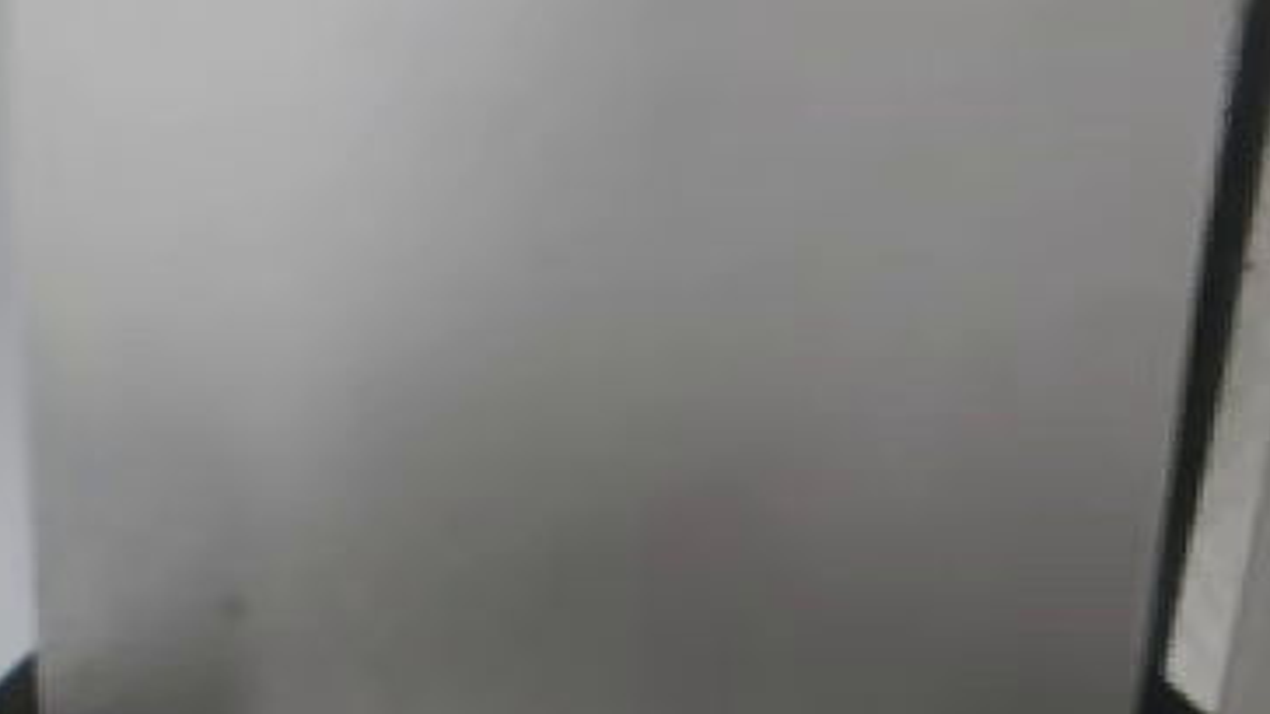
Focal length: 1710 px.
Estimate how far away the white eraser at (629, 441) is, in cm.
9.0
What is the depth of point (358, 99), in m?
0.086
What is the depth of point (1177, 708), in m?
0.104
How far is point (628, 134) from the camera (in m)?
0.086
